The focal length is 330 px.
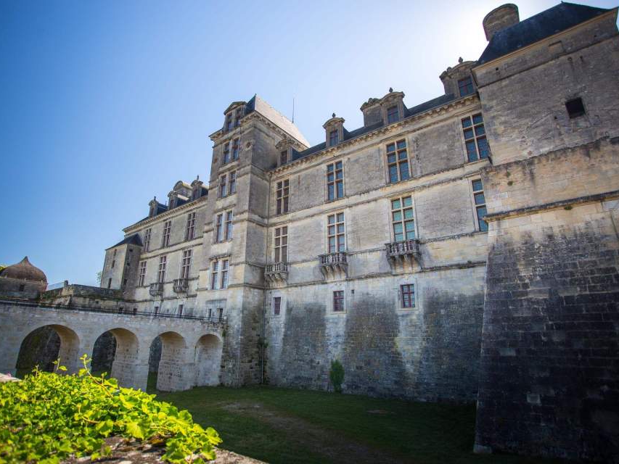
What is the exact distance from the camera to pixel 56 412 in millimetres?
3190

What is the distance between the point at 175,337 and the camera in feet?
63.3

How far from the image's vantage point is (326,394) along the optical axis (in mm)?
16213

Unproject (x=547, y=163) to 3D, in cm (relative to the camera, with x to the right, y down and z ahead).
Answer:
(723, -209, 1023)

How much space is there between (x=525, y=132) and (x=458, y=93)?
7240 mm

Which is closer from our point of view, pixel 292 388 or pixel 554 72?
pixel 554 72

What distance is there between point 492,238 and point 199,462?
34.6 ft

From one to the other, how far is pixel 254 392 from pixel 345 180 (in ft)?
42.4

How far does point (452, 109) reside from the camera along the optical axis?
16.8m

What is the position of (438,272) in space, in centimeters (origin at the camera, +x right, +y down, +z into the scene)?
(595, 190, 1536)

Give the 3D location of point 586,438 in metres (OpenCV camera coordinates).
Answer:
(5.91, 4.41, 7.21)

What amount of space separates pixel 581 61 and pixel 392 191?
8754 mm

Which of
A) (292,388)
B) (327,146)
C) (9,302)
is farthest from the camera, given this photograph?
(327,146)

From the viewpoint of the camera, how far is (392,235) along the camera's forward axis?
56.7ft

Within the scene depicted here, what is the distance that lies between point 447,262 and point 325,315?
7012 mm

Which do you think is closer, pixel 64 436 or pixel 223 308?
pixel 64 436

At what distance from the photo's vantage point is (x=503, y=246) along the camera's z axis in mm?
10219

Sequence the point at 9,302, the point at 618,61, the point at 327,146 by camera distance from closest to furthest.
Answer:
1. the point at 618,61
2. the point at 9,302
3. the point at 327,146

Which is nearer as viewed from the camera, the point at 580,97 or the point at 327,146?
the point at 580,97

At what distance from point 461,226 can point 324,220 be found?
7.73m

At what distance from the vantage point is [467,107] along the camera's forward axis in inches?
647

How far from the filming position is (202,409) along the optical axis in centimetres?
1323

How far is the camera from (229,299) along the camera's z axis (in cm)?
2064
